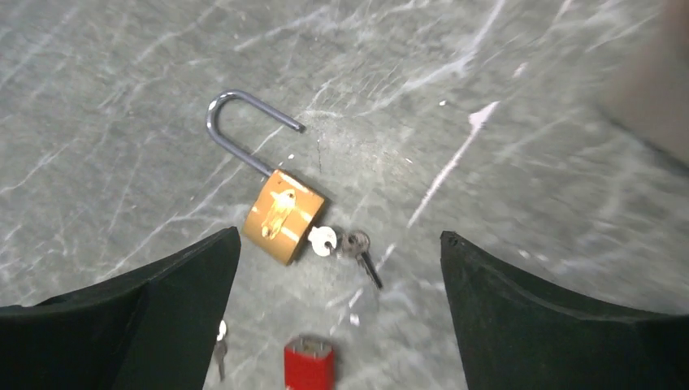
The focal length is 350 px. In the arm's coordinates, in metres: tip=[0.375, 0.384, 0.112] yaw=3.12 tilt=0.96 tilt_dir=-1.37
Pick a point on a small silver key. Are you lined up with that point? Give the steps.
Small silver key: pixel (355, 245)
Where the gripper would land, going straight down: (388, 228)
Gap right in the image ≈ -0.024 m
Gap up in the image ≈ -0.013 m
Image right, in the arm's axes = (cos(yaw), sin(yaw)) = (cos(3.12), sin(3.12)) = (-1.000, 0.022)
Image up, in the arm's axes = (-sin(yaw), cos(yaw)) = (-0.022, -1.000)
Move = gap right × image right + gap up × image up = -0.024 × (-1.000, 0.022) + (-0.013) × (-0.022, -1.000) = (0.024, 0.012) m
New position = tip + move = (0.375, 0.384) + (0.024, 0.012) = (0.399, 0.396) m
Length of the move = √(0.024² + 0.012²) = 0.027 m
Lined up (within 0.02 m)? 0.027 ≥ 0.02, so no
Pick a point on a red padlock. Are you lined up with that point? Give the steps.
Red padlock: pixel (309, 351)
Where the gripper would land, going straight down: (388, 228)
Gap right in the image ≈ -0.052 m
Gap up in the image ≈ -0.084 m
Image right, in the arm's axes = (cos(yaw), sin(yaw)) = (cos(3.12), sin(3.12)) = (-1.000, 0.022)
Image up, in the arm's axes = (-sin(yaw), cos(yaw)) = (-0.022, -1.000)
Move = gap right × image right + gap up × image up = -0.052 × (-1.000, 0.022) + (-0.084) × (-0.022, -1.000) = (0.054, 0.083) m
New position = tip + move = (0.375, 0.384) + (0.054, 0.083) = (0.429, 0.467) m
Length of the move = √(0.054² + 0.083²) = 0.099 m
Lined up (within 0.02 m)? 0.099 ≥ 0.02, so no
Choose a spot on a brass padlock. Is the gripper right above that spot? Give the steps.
Brass padlock: pixel (288, 206)
Where the gripper would land, going straight down: (388, 228)
Gap right in the image ≈ -0.068 m
Gap up in the image ≈ 0.016 m
Image right, in the arm's axes = (cos(yaw), sin(yaw)) = (cos(3.12), sin(3.12)) = (-1.000, 0.022)
Image up, in the arm's axes = (-sin(yaw), cos(yaw)) = (-0.022, -1.000)
Move = gap right × image right + gap up × image up = -0.068 × (-1.000, 0.022) + 0.016 × (-0.022, -1.000) = (0.068, -0.017) m
New position = tip + move = (0.375, 0.384) + (0.068, -0.017) = (0.443, 0.367) m
Length of the move = √(0.068² + (-0.017)²) = 0.070 m
Lined up (within 0.02 m)? 0.070 ≥ 0.02, so no
